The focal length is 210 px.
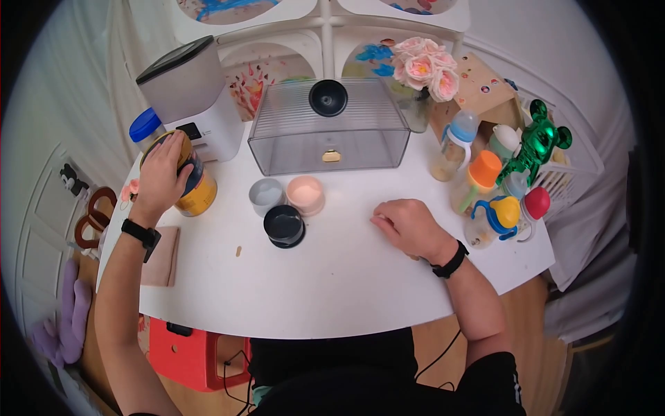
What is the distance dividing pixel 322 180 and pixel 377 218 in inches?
6.86

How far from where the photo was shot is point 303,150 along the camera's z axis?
53.0 cm

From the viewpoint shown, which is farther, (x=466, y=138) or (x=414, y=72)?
(x=414, y=72)

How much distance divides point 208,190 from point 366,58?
65.9 cm

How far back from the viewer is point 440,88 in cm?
35.8

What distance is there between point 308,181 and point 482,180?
0.354m

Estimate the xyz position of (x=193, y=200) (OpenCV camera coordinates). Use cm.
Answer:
(-27.9, 0.1, 41.8)

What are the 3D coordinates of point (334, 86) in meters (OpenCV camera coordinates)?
(0.032, -0.227, 0.384)

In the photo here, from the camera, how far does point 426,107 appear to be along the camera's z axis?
19.02 inches

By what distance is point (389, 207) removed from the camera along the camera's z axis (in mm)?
337

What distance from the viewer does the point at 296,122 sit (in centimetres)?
55.5

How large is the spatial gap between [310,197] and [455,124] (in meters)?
0.334

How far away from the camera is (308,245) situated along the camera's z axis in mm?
403

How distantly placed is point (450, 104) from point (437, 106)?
75 millimetres

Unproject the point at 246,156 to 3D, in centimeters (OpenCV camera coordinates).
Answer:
(-19.4, -11.5, 54.1)

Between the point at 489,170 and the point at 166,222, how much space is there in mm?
742

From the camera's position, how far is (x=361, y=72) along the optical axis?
0.643 metres

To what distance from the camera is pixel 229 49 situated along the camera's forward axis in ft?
1.665

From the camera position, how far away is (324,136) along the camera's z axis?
0.545 metres
